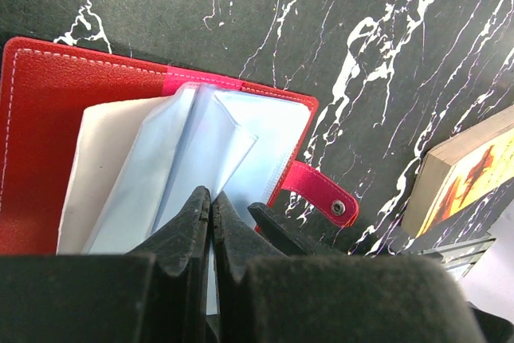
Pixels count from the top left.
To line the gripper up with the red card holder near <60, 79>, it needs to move 2.2 in to the left.
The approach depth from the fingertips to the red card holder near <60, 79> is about 0.8 in.
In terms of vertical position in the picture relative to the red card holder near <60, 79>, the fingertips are further down.
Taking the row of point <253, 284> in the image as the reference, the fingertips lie above it.
